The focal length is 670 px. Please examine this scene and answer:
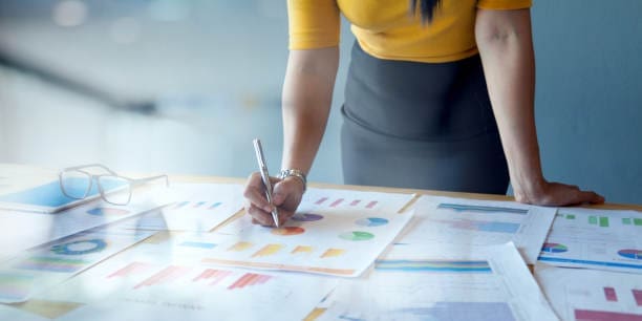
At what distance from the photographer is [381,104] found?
119 centimetres

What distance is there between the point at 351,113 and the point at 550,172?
769 mm

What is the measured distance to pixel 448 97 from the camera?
116 centimetres

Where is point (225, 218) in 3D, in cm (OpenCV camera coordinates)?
(-13, 8, 89)

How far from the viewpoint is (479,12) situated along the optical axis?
1.03 meters

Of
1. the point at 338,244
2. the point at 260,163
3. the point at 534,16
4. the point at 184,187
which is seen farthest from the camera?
the point at 534,16

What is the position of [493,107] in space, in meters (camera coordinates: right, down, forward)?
(0.27, -0.08, 1.05)

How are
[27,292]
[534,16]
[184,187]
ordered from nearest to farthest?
1. [27,292]
2. [184,187]
3. [534,16]

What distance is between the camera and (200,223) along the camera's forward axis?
86 centimetres

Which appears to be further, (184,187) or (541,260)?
(184,187)

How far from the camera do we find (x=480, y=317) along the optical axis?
21.7 inches

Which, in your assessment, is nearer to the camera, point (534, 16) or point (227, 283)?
point (227, 283)

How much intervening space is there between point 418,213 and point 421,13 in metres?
0.32

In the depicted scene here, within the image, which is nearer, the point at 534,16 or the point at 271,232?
the point at 271,232

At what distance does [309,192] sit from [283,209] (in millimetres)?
158

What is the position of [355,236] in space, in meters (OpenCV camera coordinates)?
(0.04, 0.09, 0.79)

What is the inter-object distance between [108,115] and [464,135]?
1.03 meters

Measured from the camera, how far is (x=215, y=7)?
1.90 m

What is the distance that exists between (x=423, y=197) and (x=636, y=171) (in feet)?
3.19

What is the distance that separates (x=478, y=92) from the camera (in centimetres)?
116

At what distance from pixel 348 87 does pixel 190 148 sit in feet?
2.24

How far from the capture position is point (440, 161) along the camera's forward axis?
1.17m

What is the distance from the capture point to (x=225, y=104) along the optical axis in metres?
2.00
